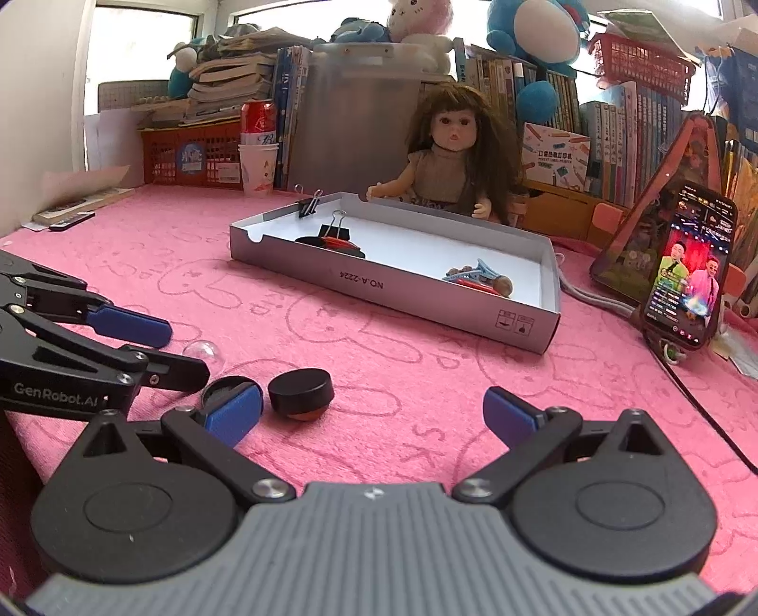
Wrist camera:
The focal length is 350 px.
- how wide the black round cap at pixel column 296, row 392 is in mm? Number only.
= 31
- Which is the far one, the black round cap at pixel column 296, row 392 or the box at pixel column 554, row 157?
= box
